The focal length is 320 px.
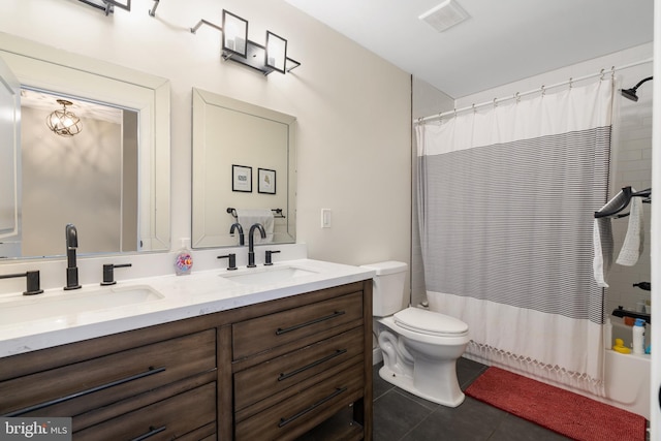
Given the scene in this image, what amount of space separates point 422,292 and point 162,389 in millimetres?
2466

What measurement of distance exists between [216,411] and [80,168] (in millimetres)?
1052

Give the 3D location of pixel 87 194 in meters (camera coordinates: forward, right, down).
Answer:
(1.26, -0.97, -0.10)

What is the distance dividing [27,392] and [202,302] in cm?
42

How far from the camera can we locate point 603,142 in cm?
192

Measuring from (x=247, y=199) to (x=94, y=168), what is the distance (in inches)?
27.1

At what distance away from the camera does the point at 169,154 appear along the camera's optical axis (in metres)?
1.45

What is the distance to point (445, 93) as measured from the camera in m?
3.28

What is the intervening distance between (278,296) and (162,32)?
1305mm

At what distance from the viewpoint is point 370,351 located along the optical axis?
1580mm

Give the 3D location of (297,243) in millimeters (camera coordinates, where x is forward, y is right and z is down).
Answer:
(1970, -203, 142)

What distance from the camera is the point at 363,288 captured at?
157 centimetres

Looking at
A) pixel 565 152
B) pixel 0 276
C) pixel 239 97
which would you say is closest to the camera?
pixel 0 276

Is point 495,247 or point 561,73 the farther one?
point 561,73

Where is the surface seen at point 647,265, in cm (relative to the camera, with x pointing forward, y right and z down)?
(234, 235, 34)

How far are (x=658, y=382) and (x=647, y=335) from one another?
2314 millimetres

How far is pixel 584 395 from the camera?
80.1 inches

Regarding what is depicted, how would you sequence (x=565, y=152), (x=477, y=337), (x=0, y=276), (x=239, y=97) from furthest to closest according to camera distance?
(x=477, y=337), (x=565, y=152), (x=239, y=97), (x=0, y=276)

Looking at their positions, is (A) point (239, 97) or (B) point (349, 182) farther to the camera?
(B) point (349, 182)

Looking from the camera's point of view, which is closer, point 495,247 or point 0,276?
point 0,276

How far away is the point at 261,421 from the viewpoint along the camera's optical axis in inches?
45.1

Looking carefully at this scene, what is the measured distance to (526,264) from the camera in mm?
2225

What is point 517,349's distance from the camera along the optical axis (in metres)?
2.26
